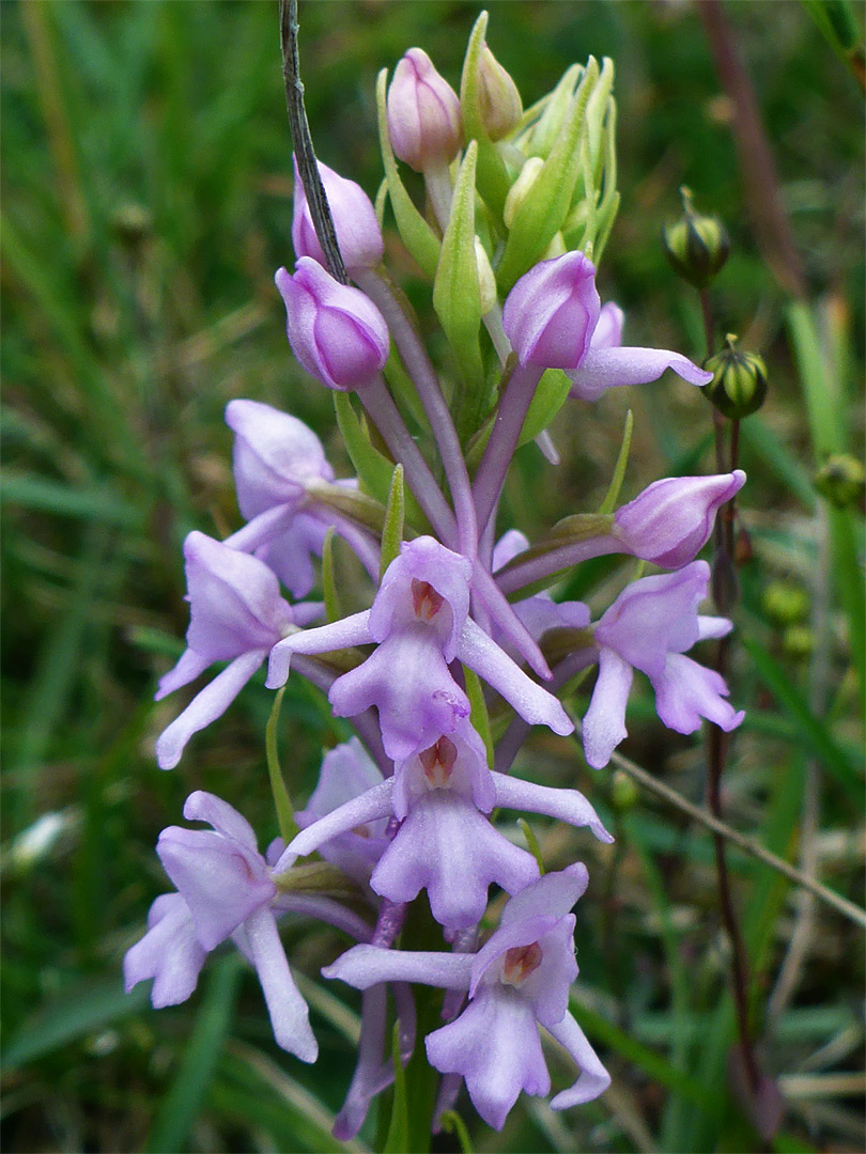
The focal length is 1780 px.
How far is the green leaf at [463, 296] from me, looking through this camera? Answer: Approximately 6.3 cm.
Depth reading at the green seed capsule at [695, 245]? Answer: Approximately 7.7 cm.
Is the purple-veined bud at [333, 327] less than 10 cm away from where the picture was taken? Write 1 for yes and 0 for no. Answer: 1
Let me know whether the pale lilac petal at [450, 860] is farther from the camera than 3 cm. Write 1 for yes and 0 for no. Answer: 1
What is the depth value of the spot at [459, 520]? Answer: Approximately 6.4 cm.
